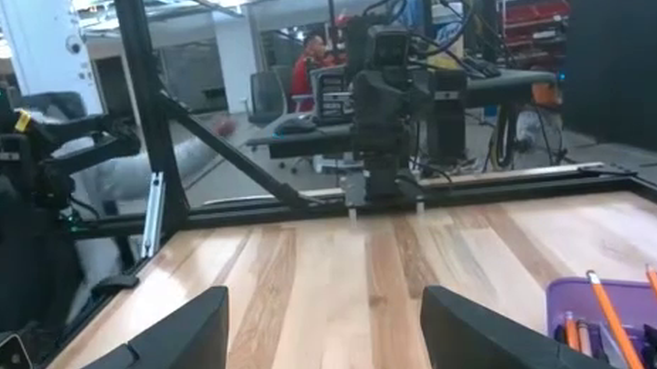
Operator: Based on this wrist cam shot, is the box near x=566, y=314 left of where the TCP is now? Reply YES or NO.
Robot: NO
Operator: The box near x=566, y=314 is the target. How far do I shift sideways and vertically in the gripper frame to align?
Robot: 23.0cm right; 15.4cm down
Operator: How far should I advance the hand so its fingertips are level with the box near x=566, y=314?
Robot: 24.4cm
